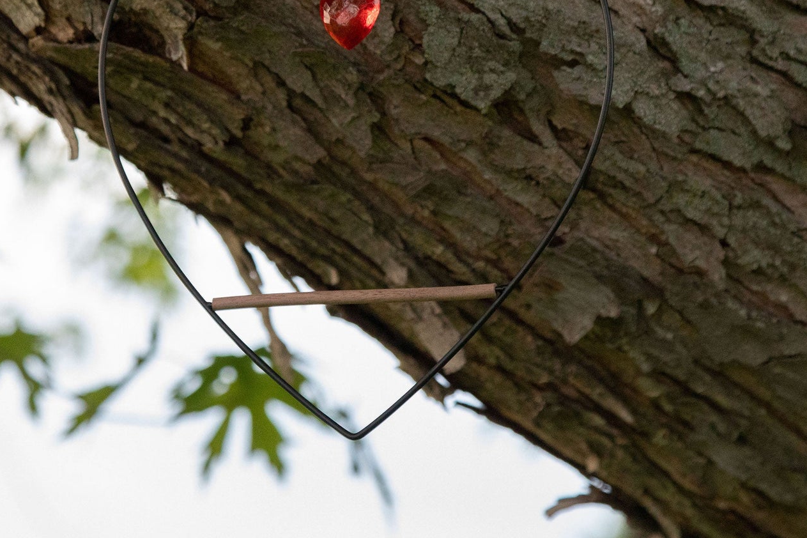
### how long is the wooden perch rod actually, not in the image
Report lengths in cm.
Around 9.3 cm.

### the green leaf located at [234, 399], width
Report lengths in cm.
Around 6.9 cm.

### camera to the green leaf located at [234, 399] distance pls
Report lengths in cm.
Around 71.7 cm.

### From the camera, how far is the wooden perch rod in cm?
Around 47.7 cm.

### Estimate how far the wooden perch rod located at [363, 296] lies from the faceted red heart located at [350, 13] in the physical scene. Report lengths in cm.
Around 10.5 cm.

